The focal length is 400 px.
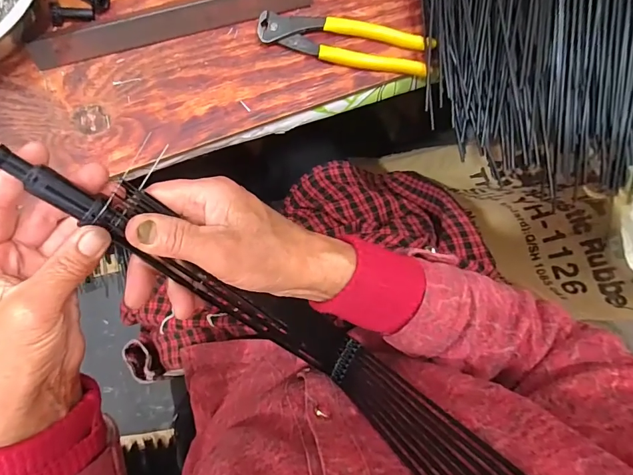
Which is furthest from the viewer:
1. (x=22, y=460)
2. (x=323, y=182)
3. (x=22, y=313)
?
(x=323, y=182)

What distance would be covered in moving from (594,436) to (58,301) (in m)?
0.29

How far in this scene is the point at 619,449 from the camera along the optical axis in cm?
22.8

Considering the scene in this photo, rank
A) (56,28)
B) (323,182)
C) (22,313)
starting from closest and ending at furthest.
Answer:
(22,313), (56,28), (323,182)

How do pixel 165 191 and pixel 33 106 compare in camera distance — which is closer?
pixel 165 191

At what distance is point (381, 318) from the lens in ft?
0.96

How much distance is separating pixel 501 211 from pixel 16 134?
2.488ft

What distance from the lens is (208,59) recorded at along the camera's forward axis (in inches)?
14.23

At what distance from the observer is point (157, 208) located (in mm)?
248

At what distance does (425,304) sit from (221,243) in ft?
0.48

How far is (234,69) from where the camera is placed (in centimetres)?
36.6

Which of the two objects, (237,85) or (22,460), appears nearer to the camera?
(22,460)

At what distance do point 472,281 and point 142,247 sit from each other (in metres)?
0.23

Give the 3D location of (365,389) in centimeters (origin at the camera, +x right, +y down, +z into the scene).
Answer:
(3.3, 10.9, 31.3)

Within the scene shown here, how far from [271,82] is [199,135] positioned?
0.09 m

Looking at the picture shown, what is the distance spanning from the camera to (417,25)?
1.272 feet

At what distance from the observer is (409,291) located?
0.28 meters

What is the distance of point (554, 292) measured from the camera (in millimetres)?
748

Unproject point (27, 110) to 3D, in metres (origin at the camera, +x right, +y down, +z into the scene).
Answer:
(-0.276, -0.121, 0.343)

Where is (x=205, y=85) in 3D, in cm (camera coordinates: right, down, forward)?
(-10.7, -14.6, 36.3)

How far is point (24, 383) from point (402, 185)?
0.58 m

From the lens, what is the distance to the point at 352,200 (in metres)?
0.57

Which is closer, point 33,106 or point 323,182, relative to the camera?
point 33,106
